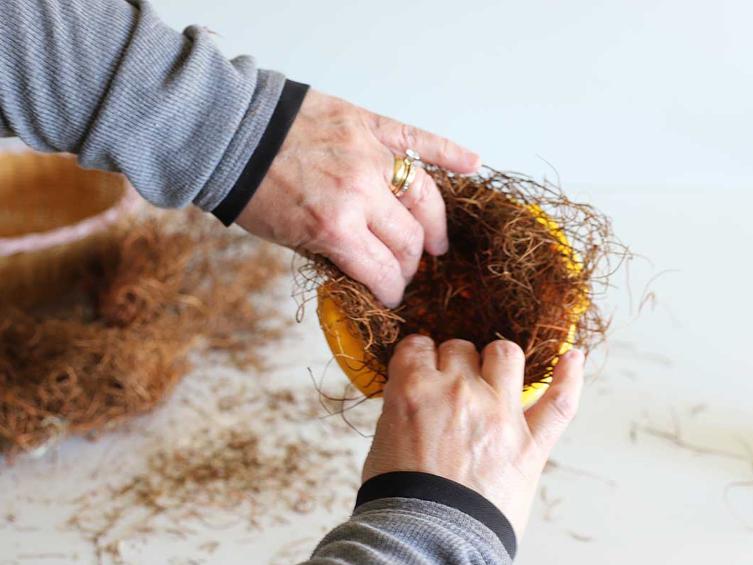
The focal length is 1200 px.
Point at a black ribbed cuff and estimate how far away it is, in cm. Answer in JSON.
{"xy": [440, 496], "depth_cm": 56.1}
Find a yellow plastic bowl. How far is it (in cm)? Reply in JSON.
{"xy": [374, 379], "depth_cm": 64.6}
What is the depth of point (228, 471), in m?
0.779
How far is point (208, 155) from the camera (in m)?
0.607
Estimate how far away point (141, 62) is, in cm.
59.6
